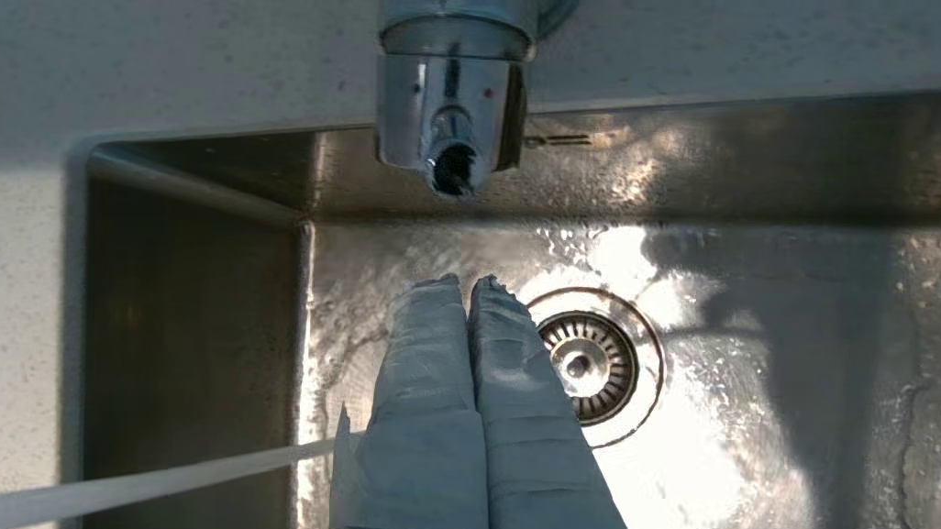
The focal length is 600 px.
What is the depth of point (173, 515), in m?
0.408
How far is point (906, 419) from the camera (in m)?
0.375
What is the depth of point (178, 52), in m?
0.295
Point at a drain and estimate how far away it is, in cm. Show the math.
Position in the image: (600, 337)
Endpoints: (576, 287), (639, 425)
Size in the image = sqrt((639 - 576)^2 + (425 - 287)^2) = 152 px
Physical size ≈ 11.2 cm
Distance from the camera = focal length * physical size / size in the image = 600 * 11.2 / 152 = 44.2 cm
